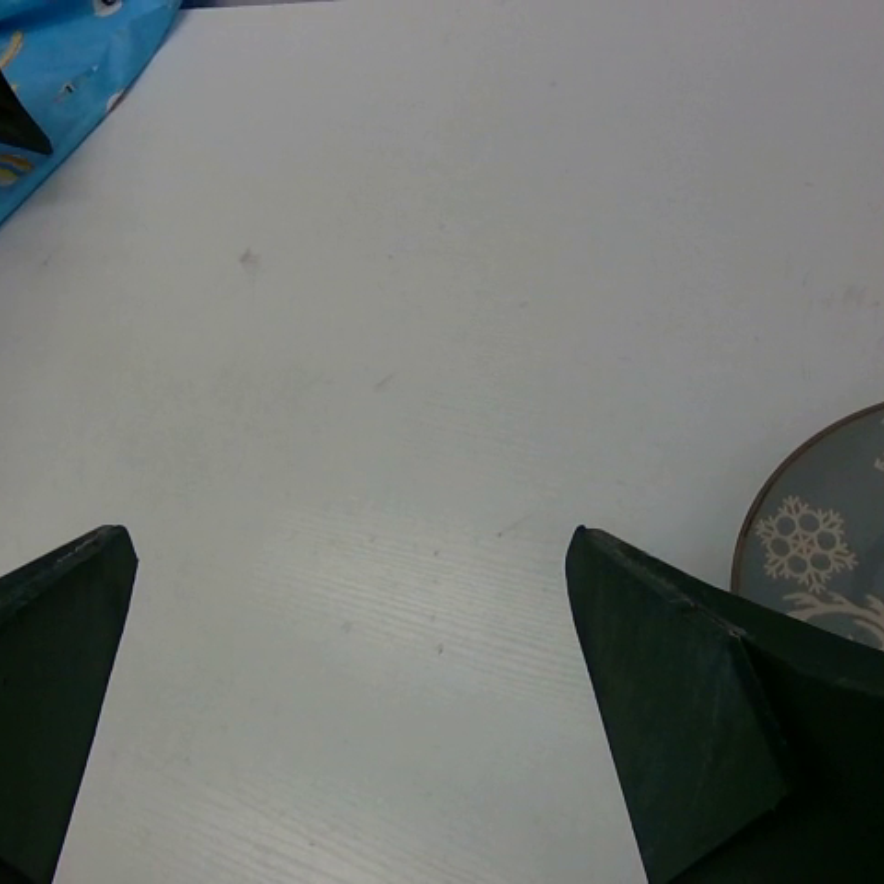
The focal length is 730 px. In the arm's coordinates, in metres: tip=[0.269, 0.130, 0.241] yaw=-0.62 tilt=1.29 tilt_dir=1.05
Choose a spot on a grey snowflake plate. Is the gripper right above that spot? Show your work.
Grey snowflake plate: at (840, 535)
Going straight down, the gripper lands at: (507, 672)
Gap right in the picture ≈ 0.156 m
Gap up in the picture ≈ 0.054 m
Picture right, in the arm's axes = (cos(yaw), sin(yaw)) = (cos(-0.62), sin(-0.62)) = (0.814, -0.581)
Picture up, in the arm's axes = (-sin(yaw), cos(yaw)) = (0.581, 0.814)
Move = gap right × picture right + gap up × picture up = 0.156 × (0.814, -0.581) + 0.054 × (0.581, 0.814) = (0.158, -0.047) m
Target = tip + move = (0.269, 0.130) + (0.158, -0.047) = (0.427, 0.083) m
Distance to move = √(0.158² + (-0.047)²) = 0.165 m
Lined up (within 0.02 m)? 0.165 ≥ 0.02, so no
